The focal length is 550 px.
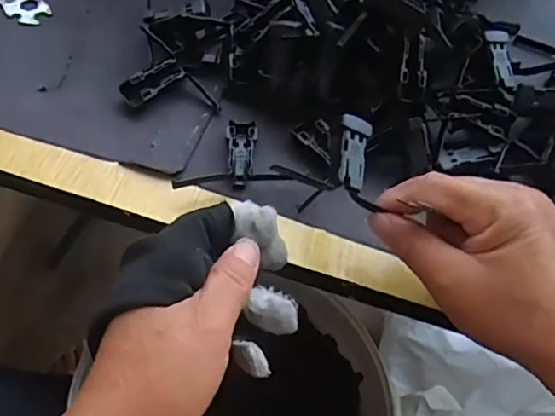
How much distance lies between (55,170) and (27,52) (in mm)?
115

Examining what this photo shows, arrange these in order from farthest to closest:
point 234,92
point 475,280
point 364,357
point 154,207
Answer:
1. point 364,357
2. point 234,92
3. point 154,207
4. point 475,280

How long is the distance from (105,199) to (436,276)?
20.2 centimetres

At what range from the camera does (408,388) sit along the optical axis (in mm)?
685

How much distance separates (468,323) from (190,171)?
0.187 meters

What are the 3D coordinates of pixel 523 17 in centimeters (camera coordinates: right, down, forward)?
(20.3, -15.9, 47.1)

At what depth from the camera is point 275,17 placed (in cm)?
37.7

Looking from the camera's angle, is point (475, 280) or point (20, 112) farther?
point (20, 112)

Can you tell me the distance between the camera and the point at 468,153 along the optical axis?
0.368 m

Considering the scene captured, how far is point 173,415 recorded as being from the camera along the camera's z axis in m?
0.223

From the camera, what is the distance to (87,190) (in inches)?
13.62

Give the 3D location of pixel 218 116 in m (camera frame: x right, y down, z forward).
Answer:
(-0.042, -0.064, 0.383)

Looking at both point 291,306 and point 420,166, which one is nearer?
point 291,306

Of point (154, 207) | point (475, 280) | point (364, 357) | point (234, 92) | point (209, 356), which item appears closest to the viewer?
point (209, 356)

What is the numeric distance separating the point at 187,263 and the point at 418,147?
17.5 centimetres

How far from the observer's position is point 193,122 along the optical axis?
0.377 meters

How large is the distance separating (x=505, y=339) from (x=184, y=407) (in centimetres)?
14.8

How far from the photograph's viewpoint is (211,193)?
35.4 cm

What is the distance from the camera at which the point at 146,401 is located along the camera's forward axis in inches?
8.68

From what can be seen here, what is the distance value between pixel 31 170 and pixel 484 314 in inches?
11.07

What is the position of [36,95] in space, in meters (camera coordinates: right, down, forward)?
(-0.172, -0.081, 0.379)

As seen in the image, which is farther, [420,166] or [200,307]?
[420,166]

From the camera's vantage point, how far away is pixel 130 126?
36.9cm
